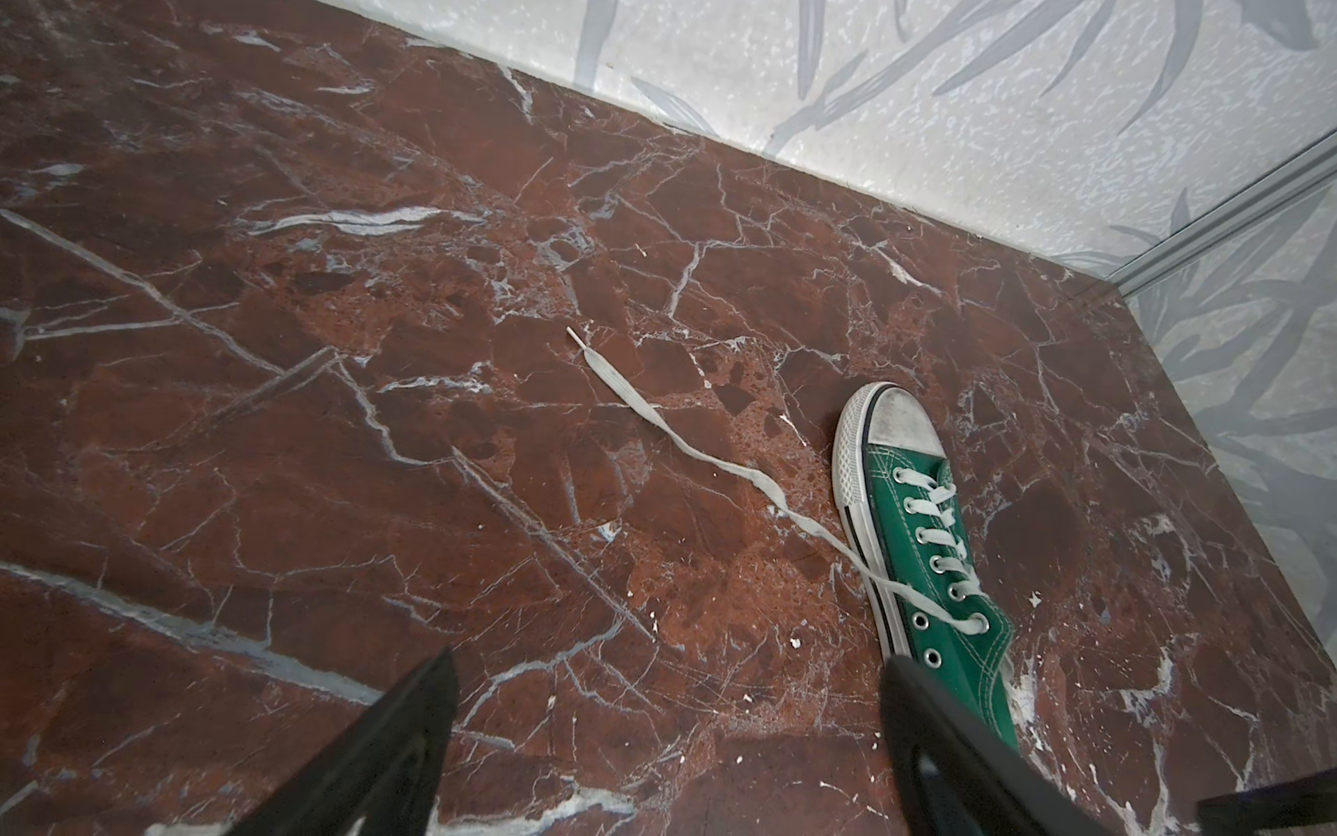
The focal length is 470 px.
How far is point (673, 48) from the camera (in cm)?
42.6
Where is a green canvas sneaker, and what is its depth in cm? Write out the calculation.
Pixel: (893, 485)
Edge pixels: (868, 594), (969, 555)
Size in pixels = √((969 - 868)² + (594 - 555)²) = 108 px
Physical size ≈ 6.2 cm
Depth = focal length × physical size / size in pixels = 470 × 6.2 / 108 = 27.0 cm
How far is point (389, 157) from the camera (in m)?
0.31
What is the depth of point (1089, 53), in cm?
45.7
